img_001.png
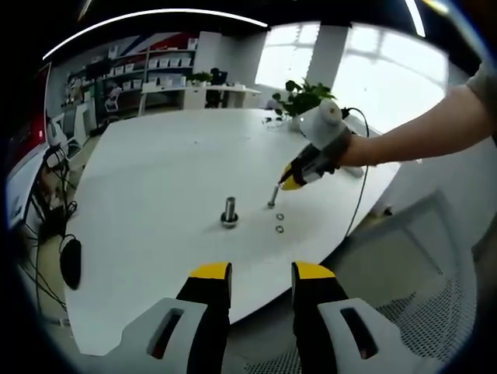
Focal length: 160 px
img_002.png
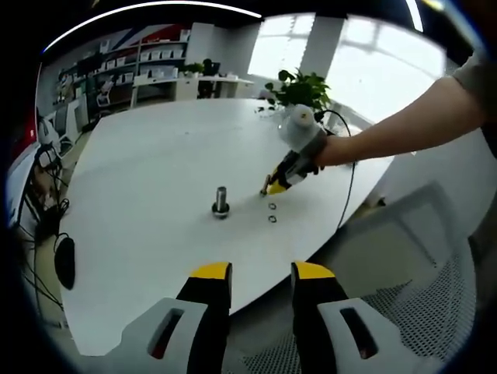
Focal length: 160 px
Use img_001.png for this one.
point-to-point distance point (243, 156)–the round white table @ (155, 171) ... 31.3 cm
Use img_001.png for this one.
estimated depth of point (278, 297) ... 23.9 cm
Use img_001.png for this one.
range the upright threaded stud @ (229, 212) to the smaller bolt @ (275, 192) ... 12.5 cm
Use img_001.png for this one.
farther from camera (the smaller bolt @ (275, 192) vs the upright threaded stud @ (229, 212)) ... The smaller bolt
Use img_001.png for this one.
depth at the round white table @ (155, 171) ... 42.3 cm
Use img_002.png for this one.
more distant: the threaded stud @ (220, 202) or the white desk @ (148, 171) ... The white desk
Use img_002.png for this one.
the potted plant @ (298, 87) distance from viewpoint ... 83.3 cm
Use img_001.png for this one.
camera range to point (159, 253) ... 24.9 cm
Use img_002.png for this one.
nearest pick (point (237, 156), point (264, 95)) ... Point (237, 156)
